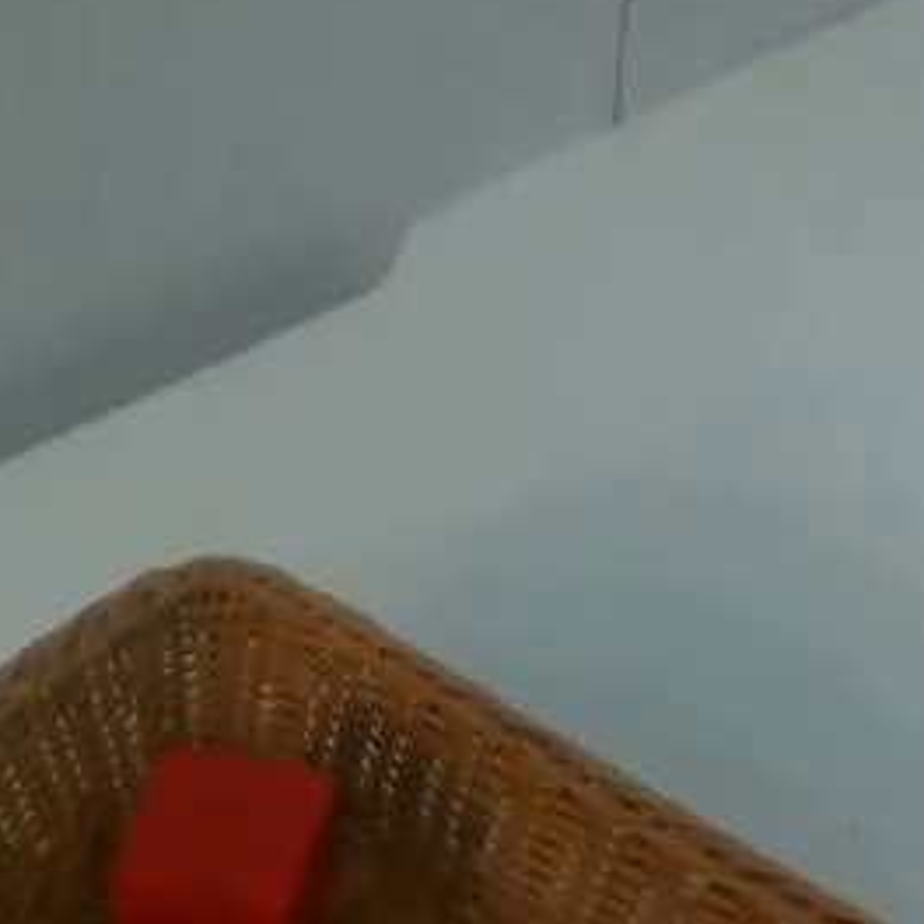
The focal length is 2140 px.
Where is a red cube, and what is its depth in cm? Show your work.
Pixel: (229, 852)
Opposite edges: (121, 854), (316, 898)
Span in the image = sqrt((316 - 121)**2 + (898 - 854)**2) = 200 px
True span ~ 5.2 cm
Depth = focal length * true span / span in the image = 2140 * 5.2 / 200 = 55.6 cm
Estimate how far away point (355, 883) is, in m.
0.619
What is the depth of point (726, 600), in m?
0.713
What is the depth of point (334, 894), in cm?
61.5
